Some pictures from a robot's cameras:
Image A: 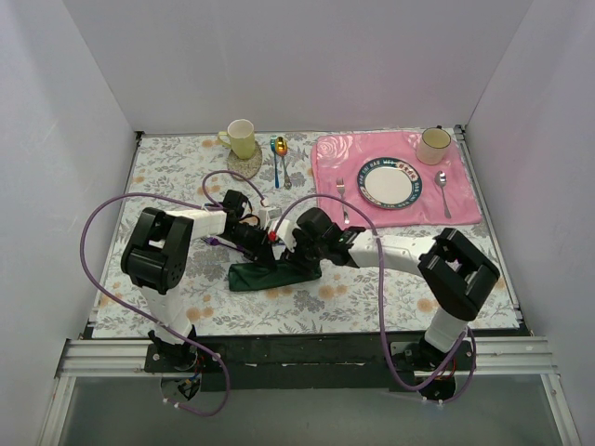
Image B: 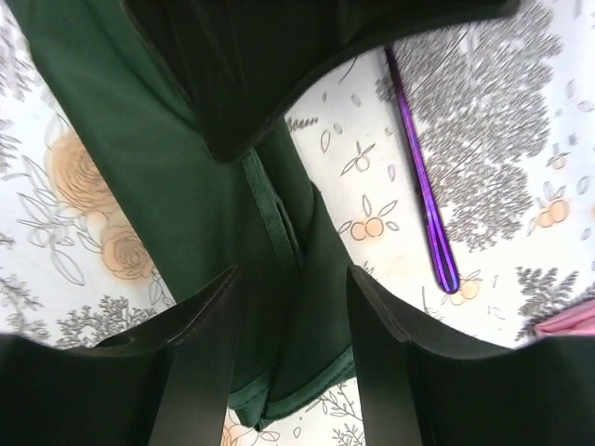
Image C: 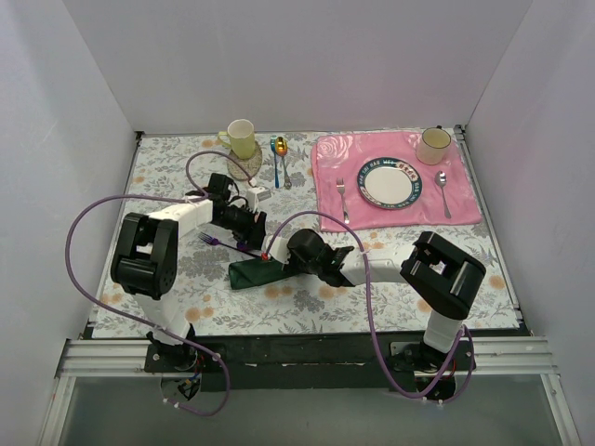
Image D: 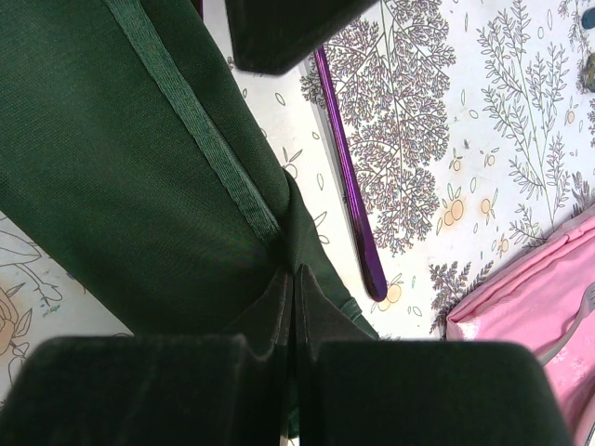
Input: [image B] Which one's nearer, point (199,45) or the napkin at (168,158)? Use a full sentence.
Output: Of point (199,45) and the napkin at (168,158), the shallower in depth is point (199,45).
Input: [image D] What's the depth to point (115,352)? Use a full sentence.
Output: From where the picture was taken, point (115,352) is about 34 mm away.
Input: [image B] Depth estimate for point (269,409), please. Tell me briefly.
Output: The range from the camera to point (269,409) is 168 mm.
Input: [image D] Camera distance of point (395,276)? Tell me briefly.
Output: Along the camera's viewing axis, point (395,276) is 188 mm out.
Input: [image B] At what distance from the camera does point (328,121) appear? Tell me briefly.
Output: The range from the camera to point (328,121) is 171 mm.
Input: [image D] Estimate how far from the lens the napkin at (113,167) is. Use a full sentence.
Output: The image puts the napkin at (113,167) at a depth of 117 mm.
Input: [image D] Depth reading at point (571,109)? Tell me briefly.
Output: In camera coordinates, point (571,109) has a depth of 238 mm.
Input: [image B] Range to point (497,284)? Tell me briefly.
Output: In camera coordinates, point (497,284) has a depth of 188 mm.
